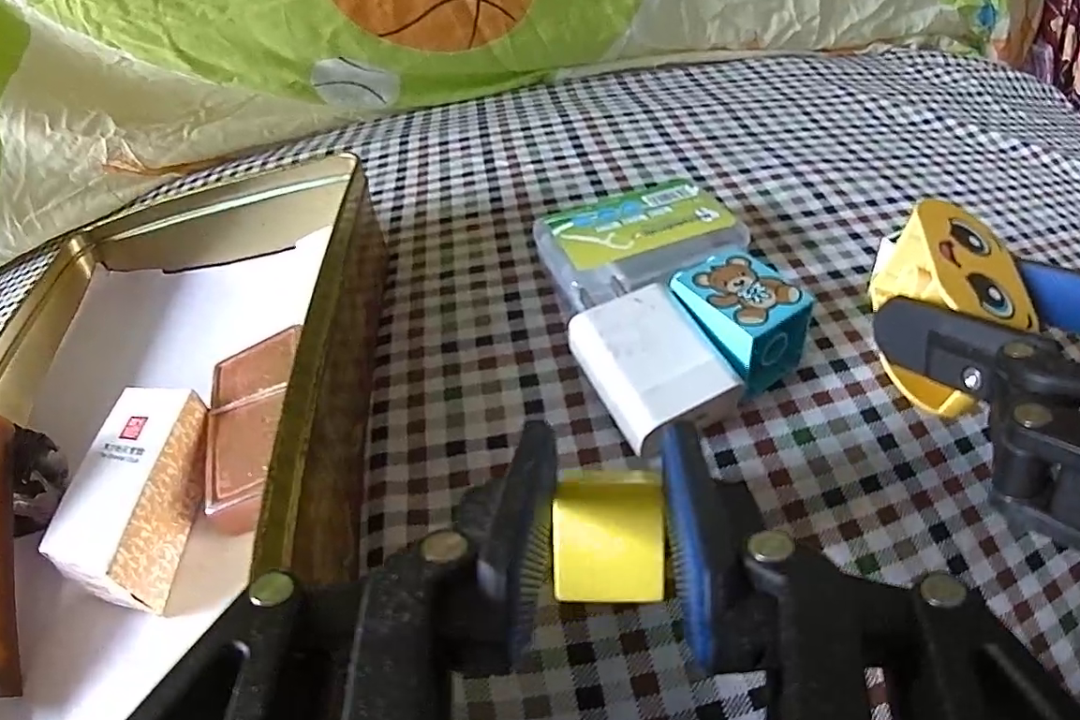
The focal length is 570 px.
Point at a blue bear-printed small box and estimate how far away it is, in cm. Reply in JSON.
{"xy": [751, 310], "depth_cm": 17.6}
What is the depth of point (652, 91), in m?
0.416
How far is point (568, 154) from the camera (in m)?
0.336
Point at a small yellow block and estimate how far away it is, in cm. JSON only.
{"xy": [605, 513], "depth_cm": 11.8}
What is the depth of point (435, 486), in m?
0.164
